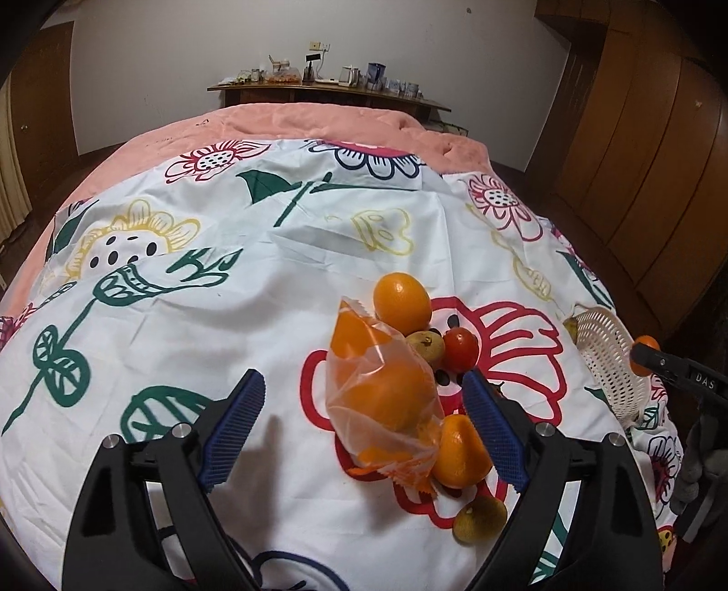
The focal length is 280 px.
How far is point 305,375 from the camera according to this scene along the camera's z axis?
0.14 metres

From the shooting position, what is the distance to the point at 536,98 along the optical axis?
2.06 m

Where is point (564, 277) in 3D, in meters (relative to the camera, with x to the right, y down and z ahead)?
(0.352, -0.035, 0.390)

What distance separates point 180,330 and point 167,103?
124.03 inches

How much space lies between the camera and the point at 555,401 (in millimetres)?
150

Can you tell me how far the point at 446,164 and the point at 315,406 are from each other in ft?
2.09

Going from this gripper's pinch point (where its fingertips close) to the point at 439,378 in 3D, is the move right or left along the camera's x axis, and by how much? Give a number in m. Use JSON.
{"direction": "right", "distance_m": 0.051}

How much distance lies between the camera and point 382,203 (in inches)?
10.54

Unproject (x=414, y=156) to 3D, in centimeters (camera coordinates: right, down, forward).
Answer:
(8.8, -23.3, 41.4)

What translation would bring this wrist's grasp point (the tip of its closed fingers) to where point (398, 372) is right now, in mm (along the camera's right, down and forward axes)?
(13, -9, -36)

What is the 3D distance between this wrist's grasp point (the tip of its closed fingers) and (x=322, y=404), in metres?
0.03

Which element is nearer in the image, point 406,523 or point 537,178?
point 406,523

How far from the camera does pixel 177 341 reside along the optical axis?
0.12 m

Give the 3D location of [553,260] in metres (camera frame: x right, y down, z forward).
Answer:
(0.338, -0.067, 0.407)

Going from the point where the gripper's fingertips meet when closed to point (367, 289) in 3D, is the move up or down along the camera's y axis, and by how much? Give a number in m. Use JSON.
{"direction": "up", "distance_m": 0.041}

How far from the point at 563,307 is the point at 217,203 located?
546mm

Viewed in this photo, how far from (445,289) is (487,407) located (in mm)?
139

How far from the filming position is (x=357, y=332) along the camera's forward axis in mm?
108

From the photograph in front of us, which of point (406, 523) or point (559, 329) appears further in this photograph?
point (559, 329)

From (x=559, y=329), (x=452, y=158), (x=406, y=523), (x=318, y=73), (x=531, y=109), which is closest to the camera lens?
(x=406, y=523)

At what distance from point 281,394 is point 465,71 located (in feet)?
10.11

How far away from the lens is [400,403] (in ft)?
0.30

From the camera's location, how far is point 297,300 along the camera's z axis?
0.580 feet

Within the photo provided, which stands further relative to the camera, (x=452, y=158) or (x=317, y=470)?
(x=452, y=158)

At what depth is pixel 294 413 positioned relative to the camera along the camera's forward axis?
0.13m

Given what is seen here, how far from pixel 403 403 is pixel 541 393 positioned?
0.433ft

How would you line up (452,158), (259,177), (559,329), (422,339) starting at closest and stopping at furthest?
(422,339) < (559,329) < (259,177) < (452,158)
